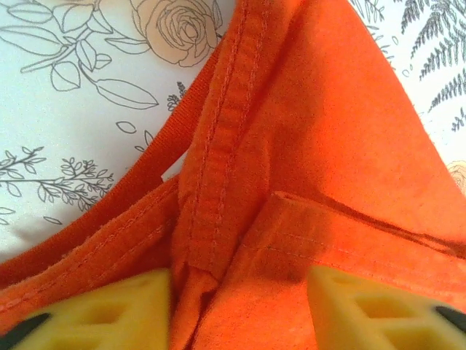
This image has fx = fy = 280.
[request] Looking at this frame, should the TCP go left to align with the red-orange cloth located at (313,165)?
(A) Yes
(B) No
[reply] (B)
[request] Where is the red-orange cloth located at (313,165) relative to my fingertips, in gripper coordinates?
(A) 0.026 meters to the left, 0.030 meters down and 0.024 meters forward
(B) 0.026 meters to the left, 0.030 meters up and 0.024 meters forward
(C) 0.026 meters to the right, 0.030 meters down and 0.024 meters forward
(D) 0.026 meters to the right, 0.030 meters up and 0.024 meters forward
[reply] (D)
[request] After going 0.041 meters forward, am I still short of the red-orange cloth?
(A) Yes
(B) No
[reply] (B)
